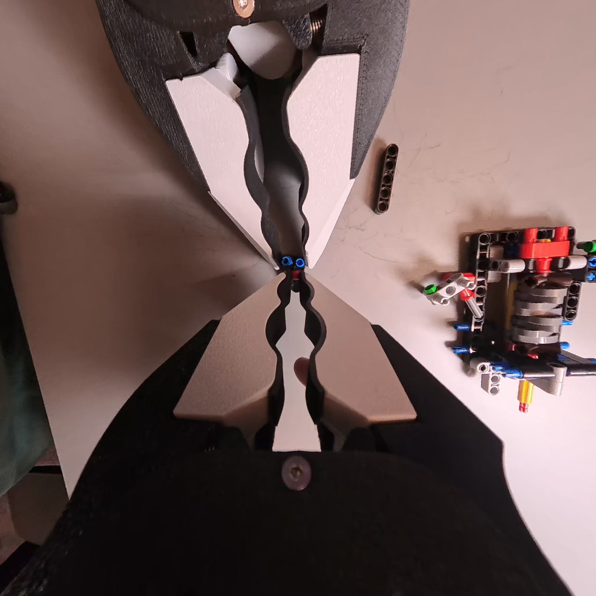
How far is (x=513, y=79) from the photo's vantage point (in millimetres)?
146

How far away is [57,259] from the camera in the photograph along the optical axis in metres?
0.17

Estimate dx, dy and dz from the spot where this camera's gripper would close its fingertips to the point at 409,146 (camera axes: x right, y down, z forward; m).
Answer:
(0.069, -0.079, 0.002)

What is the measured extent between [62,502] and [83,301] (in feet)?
0.91

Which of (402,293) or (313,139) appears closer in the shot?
(313,139)

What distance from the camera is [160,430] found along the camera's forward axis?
0.06m

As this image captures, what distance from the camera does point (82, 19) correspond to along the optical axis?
0.491ft

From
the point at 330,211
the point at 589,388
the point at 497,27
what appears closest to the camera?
the point at 330,211

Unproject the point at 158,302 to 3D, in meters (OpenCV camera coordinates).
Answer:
(-0.099, 0.003, 0.177)

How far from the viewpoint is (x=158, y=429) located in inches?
2.39

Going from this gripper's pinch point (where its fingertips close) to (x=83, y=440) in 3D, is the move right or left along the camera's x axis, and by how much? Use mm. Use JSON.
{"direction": "left", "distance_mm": 169}

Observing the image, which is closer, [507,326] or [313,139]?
[313,139]

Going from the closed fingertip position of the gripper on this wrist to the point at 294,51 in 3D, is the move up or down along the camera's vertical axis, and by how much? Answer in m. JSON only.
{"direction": "up", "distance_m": 0.079}

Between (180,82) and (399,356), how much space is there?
11.9 cm

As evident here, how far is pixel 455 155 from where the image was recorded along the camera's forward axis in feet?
0.51

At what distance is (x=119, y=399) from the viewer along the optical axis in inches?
7.51

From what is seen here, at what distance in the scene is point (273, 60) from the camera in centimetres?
9.9

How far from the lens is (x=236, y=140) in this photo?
10.0 centimetres

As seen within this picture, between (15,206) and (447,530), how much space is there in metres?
0.27

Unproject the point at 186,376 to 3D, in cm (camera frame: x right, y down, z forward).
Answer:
(-3.3, 2.3, 7.4)

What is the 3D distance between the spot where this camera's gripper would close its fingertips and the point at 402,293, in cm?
7.4

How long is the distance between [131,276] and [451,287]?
21.1cm

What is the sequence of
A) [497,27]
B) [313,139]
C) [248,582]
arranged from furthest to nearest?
[497,27], [313,139], [248,582]

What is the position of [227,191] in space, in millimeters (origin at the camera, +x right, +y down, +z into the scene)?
(-33, -49, 116)

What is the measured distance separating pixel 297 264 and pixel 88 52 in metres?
0.18

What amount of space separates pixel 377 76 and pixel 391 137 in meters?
0.08

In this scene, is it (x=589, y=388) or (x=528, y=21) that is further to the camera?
(x=589, y=388)
